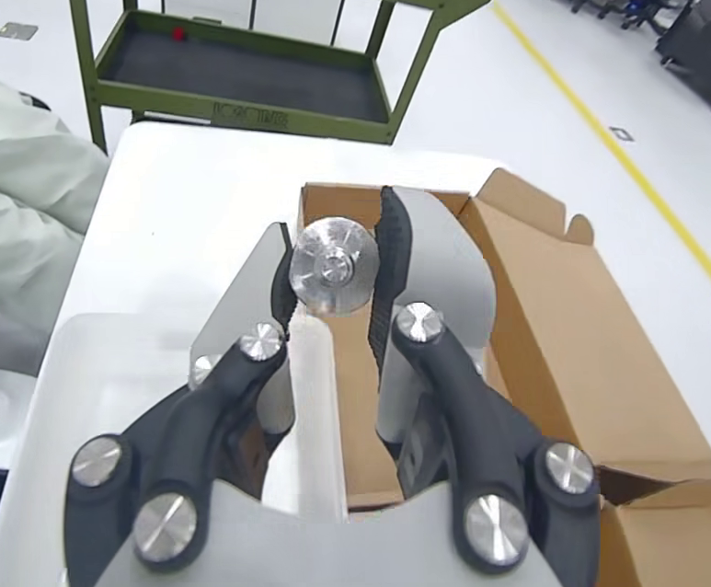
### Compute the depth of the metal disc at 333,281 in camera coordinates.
The image puts the metal disc at 333,281 at a depth of 11.3 cm.

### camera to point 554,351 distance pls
Seen from the camera, point 554,351 lies at a depth of 43.9 cm.

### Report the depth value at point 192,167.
The z-distance from the camera to point 192,167 is 55.0 cm.

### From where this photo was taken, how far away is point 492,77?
The range from the camera to point 492,77 is 221.1 cm.

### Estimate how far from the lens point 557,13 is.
Point 557,13 sits 323.0 cm from the camera.

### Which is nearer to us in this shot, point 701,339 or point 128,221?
From the camera's viewpoint, the closer of point 701,339 and point 128,221 is point 128,221.

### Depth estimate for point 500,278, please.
Looking through the camera, point 500,278 is about 48.4 cm away.

